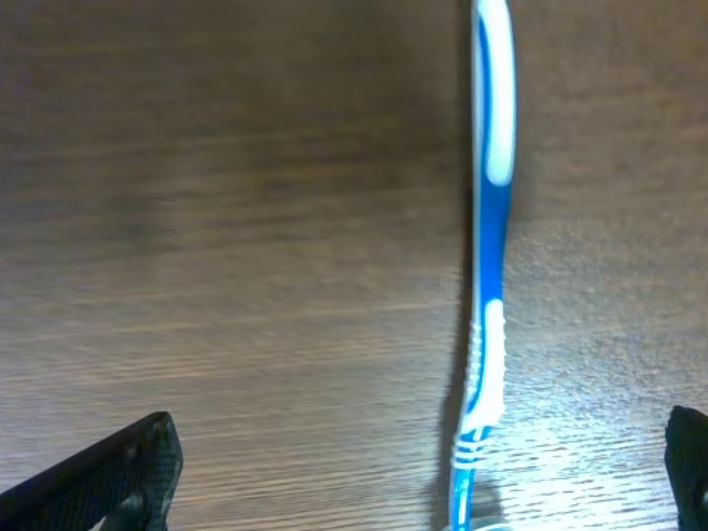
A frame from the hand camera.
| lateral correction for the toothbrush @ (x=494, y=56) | Right |
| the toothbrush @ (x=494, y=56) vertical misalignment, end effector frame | 6.9 cm up |
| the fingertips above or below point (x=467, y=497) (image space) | Above |
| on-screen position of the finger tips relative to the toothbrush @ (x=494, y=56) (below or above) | Below |
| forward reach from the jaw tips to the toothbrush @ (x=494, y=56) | 6.1 cm |
